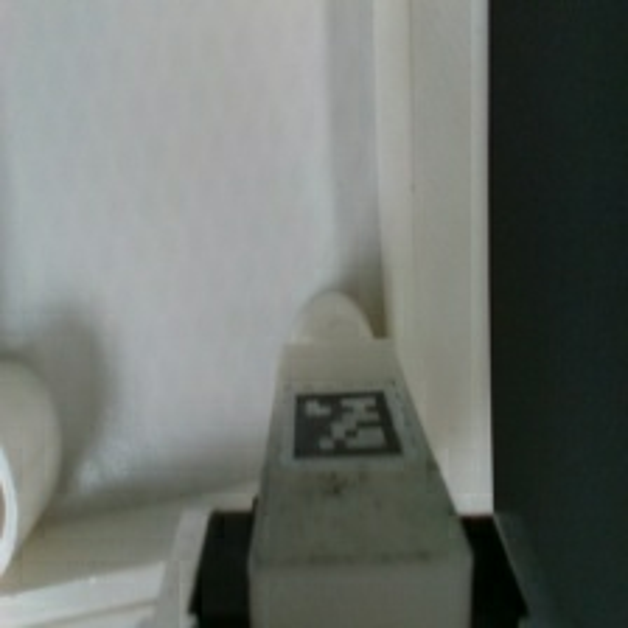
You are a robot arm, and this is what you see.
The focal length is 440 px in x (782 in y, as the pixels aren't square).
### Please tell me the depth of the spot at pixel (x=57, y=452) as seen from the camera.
15.9 centimeters

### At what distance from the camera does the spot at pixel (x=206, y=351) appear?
15.6 centimeters

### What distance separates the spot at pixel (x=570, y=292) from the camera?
15.6 centimeters

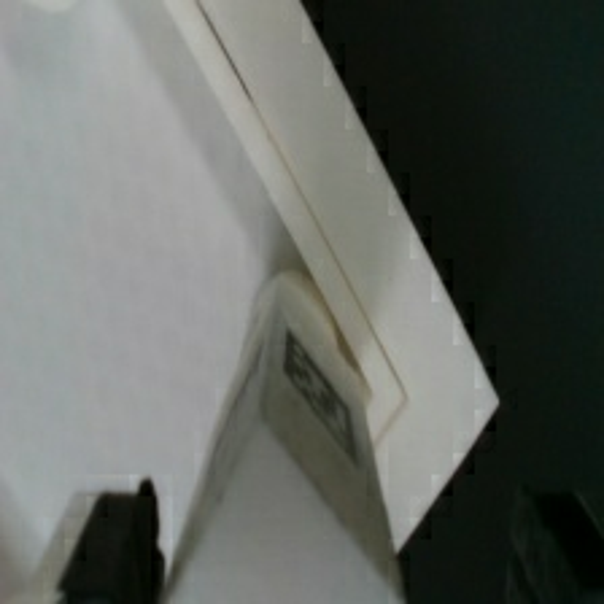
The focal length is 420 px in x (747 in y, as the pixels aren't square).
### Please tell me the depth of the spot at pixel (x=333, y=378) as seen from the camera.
10.9 centimeters

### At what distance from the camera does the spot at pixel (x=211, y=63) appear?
12.1 centimeters

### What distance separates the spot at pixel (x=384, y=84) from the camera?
14.8 centimeters

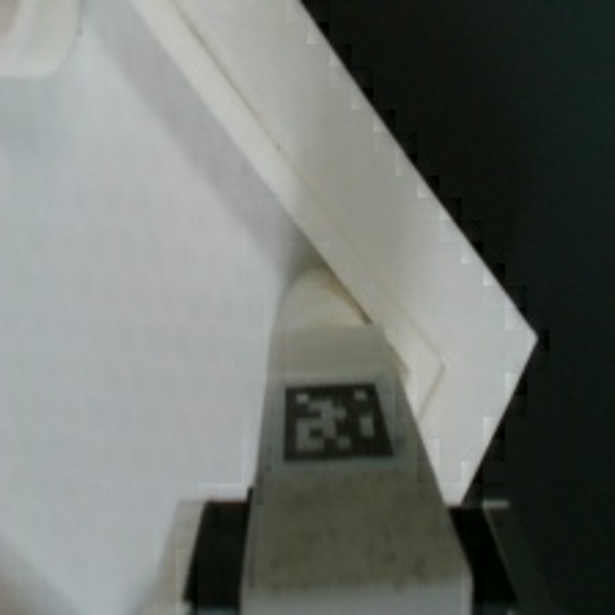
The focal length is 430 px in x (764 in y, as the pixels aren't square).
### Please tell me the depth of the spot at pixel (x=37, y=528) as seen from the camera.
16.4 centimeters

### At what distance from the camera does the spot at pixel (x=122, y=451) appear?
16.1 centimeters

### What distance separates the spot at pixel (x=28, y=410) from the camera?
15.7 centimeters

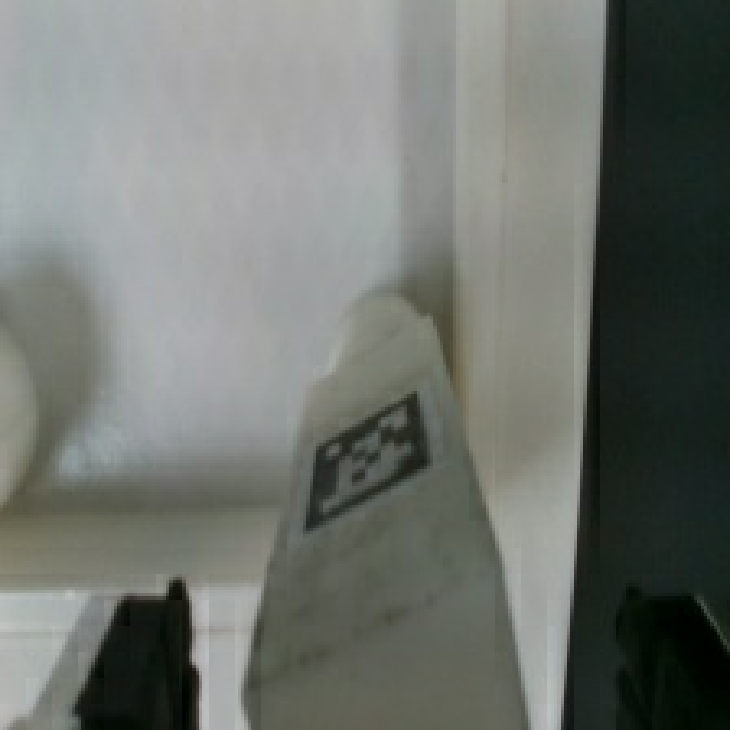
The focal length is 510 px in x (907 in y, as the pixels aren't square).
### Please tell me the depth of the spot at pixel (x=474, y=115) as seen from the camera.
11.4 centimeters

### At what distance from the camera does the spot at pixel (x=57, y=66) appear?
13.3 centimeters

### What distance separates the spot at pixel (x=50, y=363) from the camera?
14.5 centimeters

